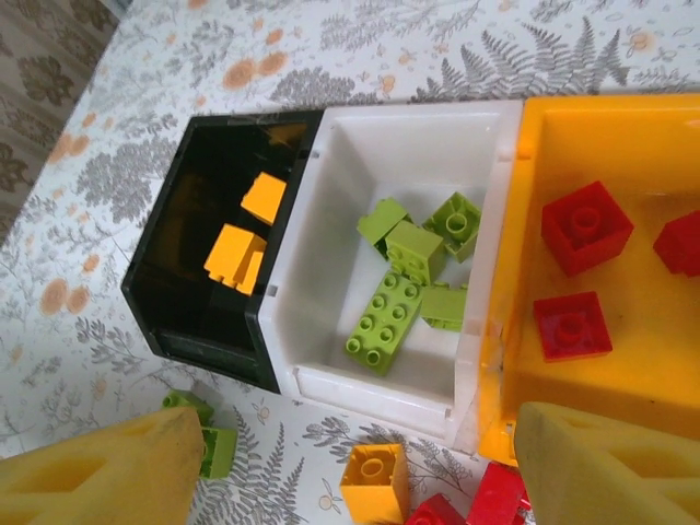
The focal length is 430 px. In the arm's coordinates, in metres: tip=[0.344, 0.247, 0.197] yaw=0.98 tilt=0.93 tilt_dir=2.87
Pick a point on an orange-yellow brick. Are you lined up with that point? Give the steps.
Orange-yellow brick: at (375, 476)
Spot straight below the gripper: (467, 440)
Gap right in the picture: about -0.057 m
Gap up in the picture: about -0.016 m
Picture right, in the arm's axes = (cos(yaw), sin(yaw)) = (cos(0.98), sin(0.98)) = (0.557, 0.830)
Picture up, in the arm's axes = (-sin(yaw), cos(yaw)) = (-0.830, 0.557)
Move = gap right * picture right + gap up * picture up = -0.057 * (0.557, 0.830) + (-0.016) * (-0.830, 0.557) = (-0.018, -0.056) m
New position = tip + move = (0.344, 0.247) + (-0.018, -0.056) = (0.326, 0.191) m
Distance to move = sqrt((-0.018)^2 + (-0.056)^2) = 0.059 m
Lined up (within 0.02 m)? 0.059 >= 0.02, so no
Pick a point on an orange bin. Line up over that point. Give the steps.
Orange bin: at (636, 144)
Spot straight below the gripper: (467, 440)
Gap right in the picture: about 0.105 m
Gap up in the picture: about 0.136 m
Picture right, in the arm's axes = (cos(yaw), sin(yaw)) = (cos(0.98), sin(0.98)) = (0.557, 0.830)
Picture up, in the arm's axes = (-sin(yaw), cos(yaw)) = (-0.830, 0.557)
Move = gap right * picture right + gap up * picture up = 0.105 * (0.557, 0.830) + 0.136 * (-0.830, 0.557) = (-0.054, 0.163) m
New position = tip + move = (0.344, 0.247) + (-0.054, 0.163) = (0.290, 0.410) m
Distance to move = sqrt((-0.054)^2 + 0.163^2) = 0.172 m
Lined up already (within 0.02 m)? 0.172 >= 0.02, so no
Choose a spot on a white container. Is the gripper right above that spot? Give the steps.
White container: at (409, 153)
Spot straight below the gripper: (467, 440)
Gap right in the picture: about -0.014 m
Gap up in the picture: about 0.174 m
Picture right, in the arm's axes = (cos(yaw), sin(yaw)) = (cos(0.98), sin(0.98)) = (0.557, 0.830)
Picture up, in the arm's axes = (-sin(yaw), cos(yaw)) = (-0.830, 0.557)
Move = gap right * picture right + gap up * picture up = -0.014 * (0.557, 0.830) + 0.174 * (-0.830, 0.557) = (-0.152, 0.085) m
New position = tip + move = (0.344, 0.247) + (-0.152, 0.085) = (0.192, 0.332) m
Distance to move = sqrt((-0.152)^2 + 0.085^2) = 0.174 m
Lined up (within 0.02 m)? 0.174 >= 0.02, so no
